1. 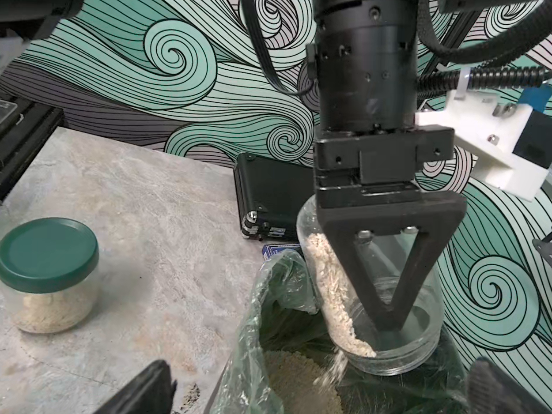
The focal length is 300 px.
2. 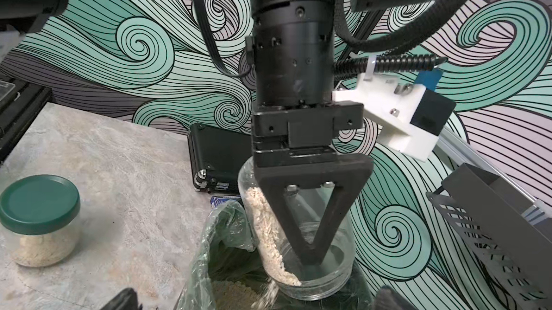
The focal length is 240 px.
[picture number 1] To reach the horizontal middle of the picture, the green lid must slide right.
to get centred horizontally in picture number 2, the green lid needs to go right.
